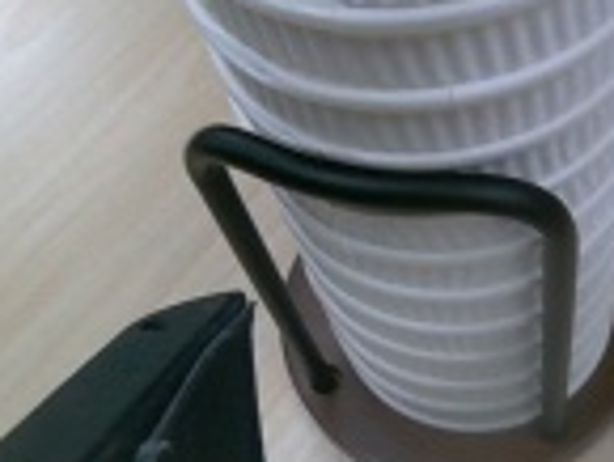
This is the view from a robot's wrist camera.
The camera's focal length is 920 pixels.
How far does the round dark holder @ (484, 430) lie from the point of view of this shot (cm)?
The camera is 23.8 centimetres from the round dark holder @ (484, 430).
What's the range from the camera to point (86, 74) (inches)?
Roughly 13.9 inches.
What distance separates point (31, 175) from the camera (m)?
The camera is 0.332 metres from point (31, 175).
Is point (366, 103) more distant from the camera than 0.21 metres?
No.
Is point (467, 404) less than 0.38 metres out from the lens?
Yes.
